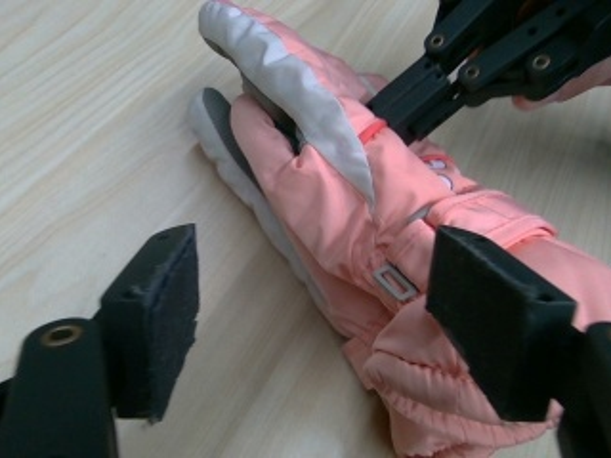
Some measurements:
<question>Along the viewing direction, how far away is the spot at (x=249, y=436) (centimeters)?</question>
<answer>16.9 centimeters</answer>
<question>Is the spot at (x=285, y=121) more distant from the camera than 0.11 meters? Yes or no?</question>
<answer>yes</answer>
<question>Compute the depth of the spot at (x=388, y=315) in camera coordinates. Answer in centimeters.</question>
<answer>18.0 centimeters</answer>
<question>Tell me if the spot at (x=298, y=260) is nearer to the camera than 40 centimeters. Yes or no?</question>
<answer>yes</answer>
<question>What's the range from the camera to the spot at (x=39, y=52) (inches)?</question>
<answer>8.8 inches</answer>
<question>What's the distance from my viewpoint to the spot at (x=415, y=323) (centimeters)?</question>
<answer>14.0 centimeters</answer>
